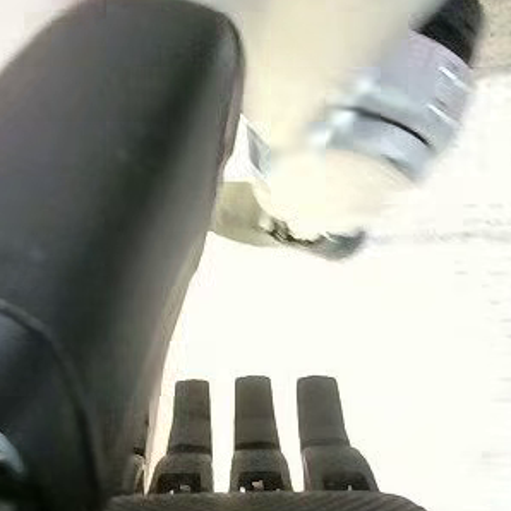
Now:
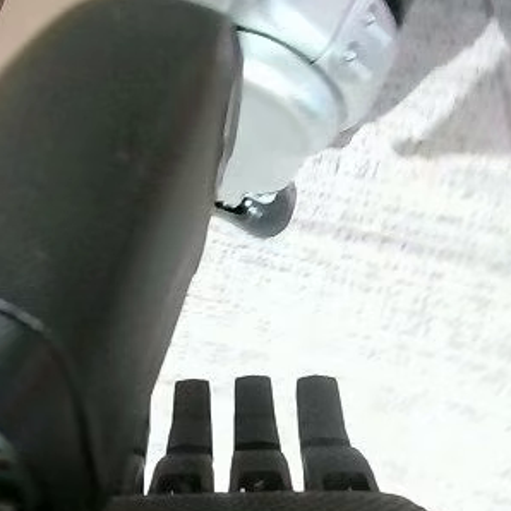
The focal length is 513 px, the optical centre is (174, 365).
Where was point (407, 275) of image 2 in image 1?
[499, 265]
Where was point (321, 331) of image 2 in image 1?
[422, 338]
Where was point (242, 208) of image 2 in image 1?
[320, 240]
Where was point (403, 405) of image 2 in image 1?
out of view
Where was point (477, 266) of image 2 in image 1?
out of view
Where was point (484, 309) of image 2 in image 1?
out of view
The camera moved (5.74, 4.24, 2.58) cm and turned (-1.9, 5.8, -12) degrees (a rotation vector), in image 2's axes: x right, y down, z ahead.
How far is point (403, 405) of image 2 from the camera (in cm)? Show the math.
Same point in image 1: out of view, so can't triangulate
Estimated depth ≈ 60.6 cm
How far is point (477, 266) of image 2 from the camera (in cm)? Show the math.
Same point in image 1: out of view, so can't triangulate
Estimated depth ≈ 57.9 cm
